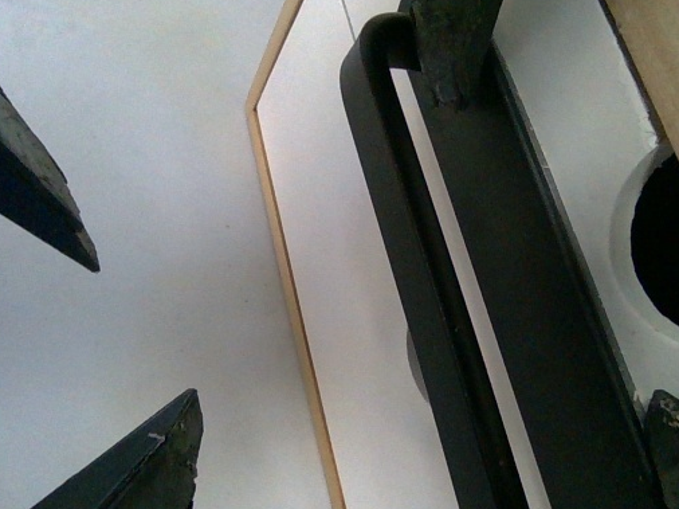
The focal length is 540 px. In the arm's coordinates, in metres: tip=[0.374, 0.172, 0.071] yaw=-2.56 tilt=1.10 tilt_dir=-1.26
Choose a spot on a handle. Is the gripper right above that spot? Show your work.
Handle: at (409, 296)
Spot straight below the gripper: (209, 499)
Error right in the picture ≈ 0.001 m
Error up in the picture ≈ 0.023 m
Picture right, in the arm's axes = (cos(yaw), sin(yaw)) = (cos(-2.56), sin(-2.56)) = (-0.836, -0.549)
Picture up, in the arm's axes = (-sin(yaw), cos(yaw)) = (0.549, -0.836)
Move = error right · picture right + error up · picture up = 0.001 · (-0.836, -0.549) + 0.023 · (0.549, -0.836) = (0.012, -0.020) m
Goal = tip + move = (0.374, 0.172) + (0.012, -0.020) = (0.386, 0.152) m
Distance to move = √(0.012² + (-0.020)²) = 0.023 m
Lined up (within 0.02 m)? 0.023 ≥ 0.02, so no
